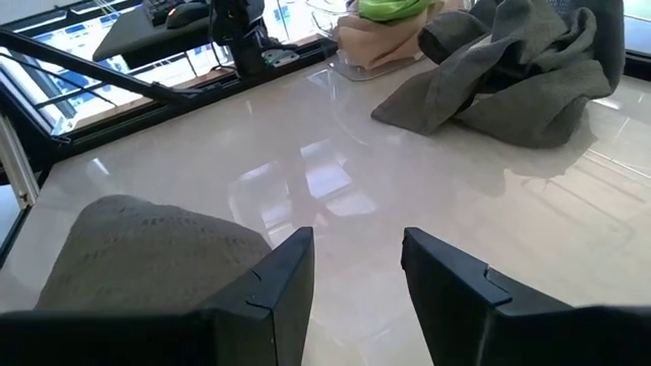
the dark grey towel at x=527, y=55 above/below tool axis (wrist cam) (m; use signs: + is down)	-0.061
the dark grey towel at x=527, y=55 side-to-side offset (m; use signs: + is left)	-0.177
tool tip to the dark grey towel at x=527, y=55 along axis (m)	0.240
